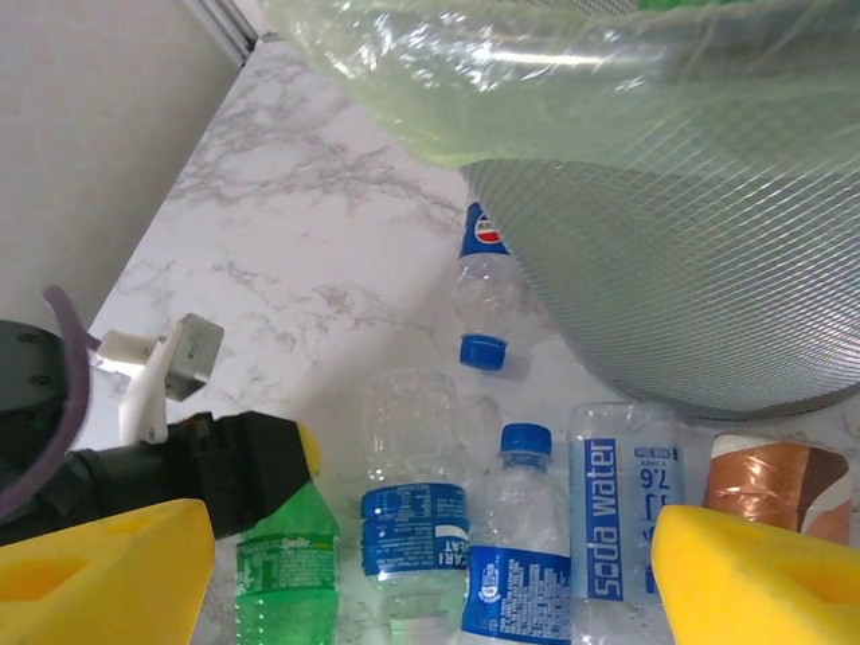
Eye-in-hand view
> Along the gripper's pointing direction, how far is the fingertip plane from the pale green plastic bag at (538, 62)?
26 millimetres.
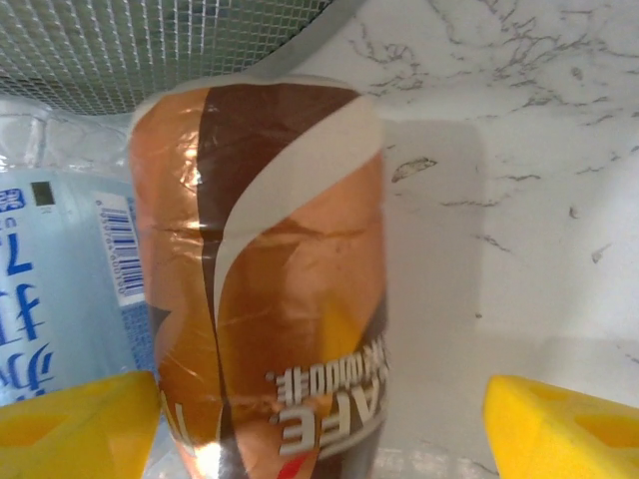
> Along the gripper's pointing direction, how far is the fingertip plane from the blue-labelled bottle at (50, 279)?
14 millimetres.
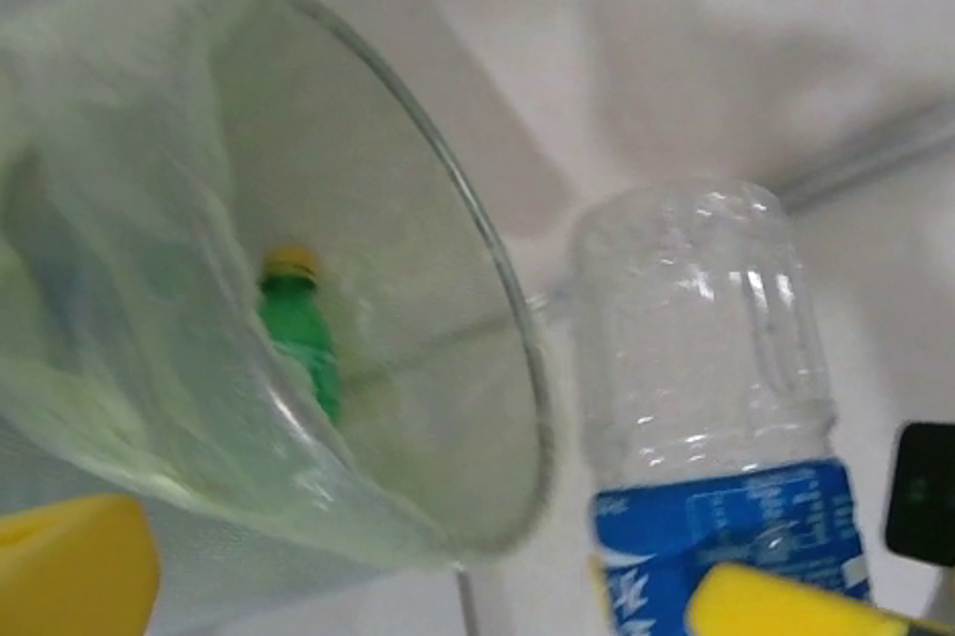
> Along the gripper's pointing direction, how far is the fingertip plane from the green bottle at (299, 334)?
296 millimetres.
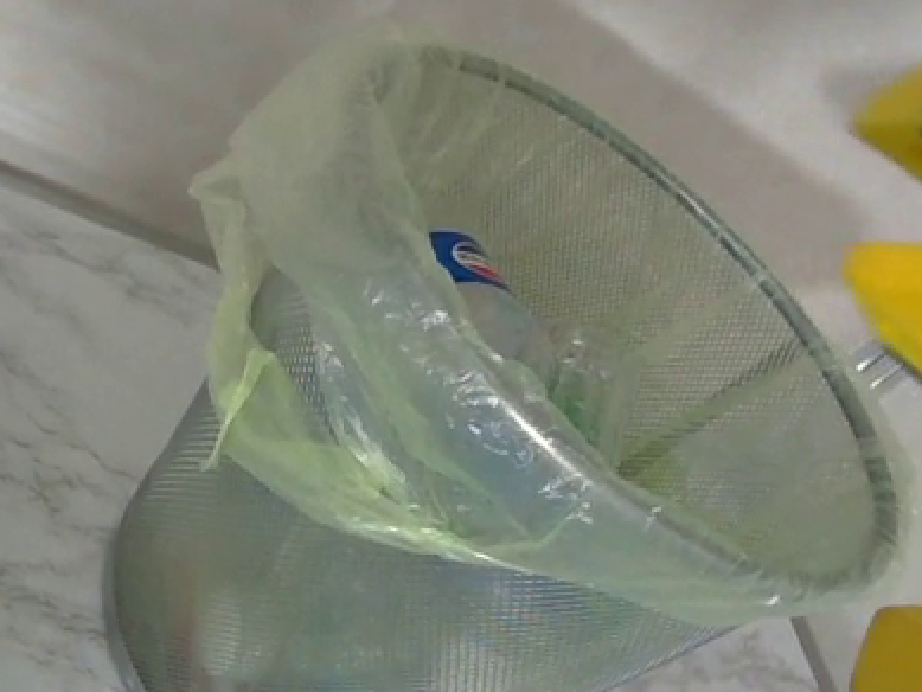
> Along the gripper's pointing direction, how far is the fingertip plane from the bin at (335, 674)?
181 millimetres.
